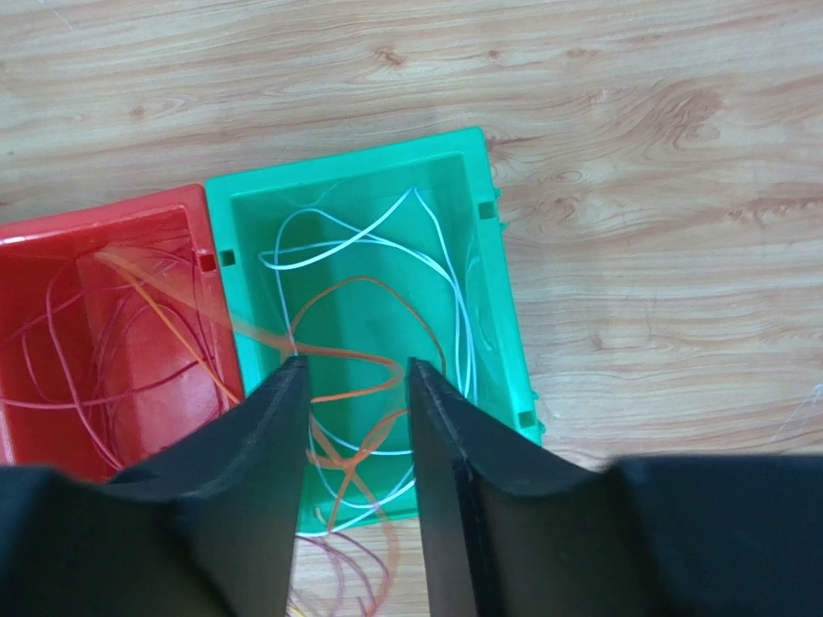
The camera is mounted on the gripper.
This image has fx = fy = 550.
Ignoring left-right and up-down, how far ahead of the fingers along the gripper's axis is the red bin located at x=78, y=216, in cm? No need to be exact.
10 cm.
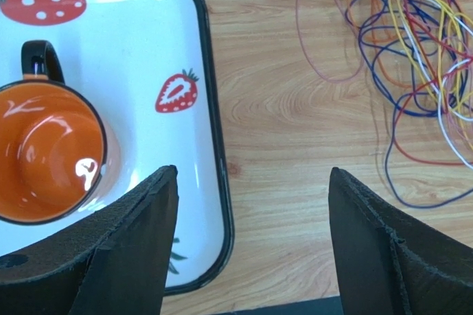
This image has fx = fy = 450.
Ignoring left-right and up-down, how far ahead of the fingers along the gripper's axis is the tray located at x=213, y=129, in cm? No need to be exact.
15 cm.
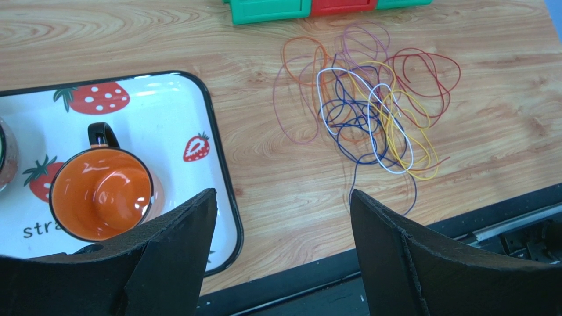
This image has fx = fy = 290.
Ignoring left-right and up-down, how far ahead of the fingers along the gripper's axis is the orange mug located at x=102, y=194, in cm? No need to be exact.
10 cm.
